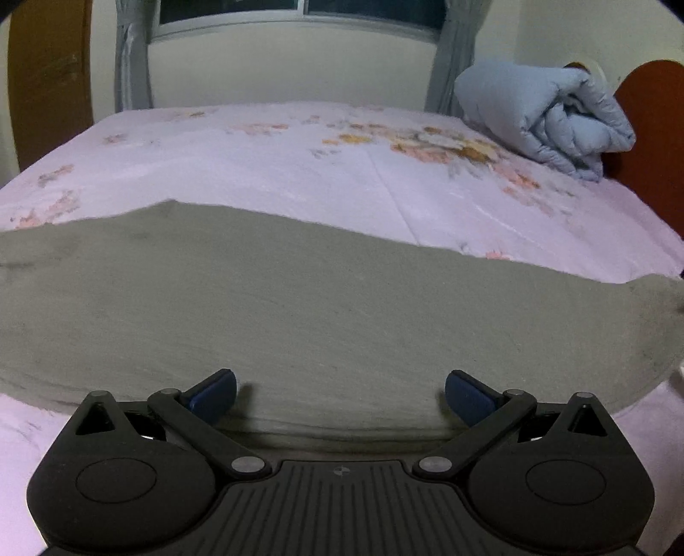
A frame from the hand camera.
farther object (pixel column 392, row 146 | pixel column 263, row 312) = pixel column 392, row 146
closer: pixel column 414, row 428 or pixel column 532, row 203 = pixel column 414, row 428
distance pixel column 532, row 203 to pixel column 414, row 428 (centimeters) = 47.0
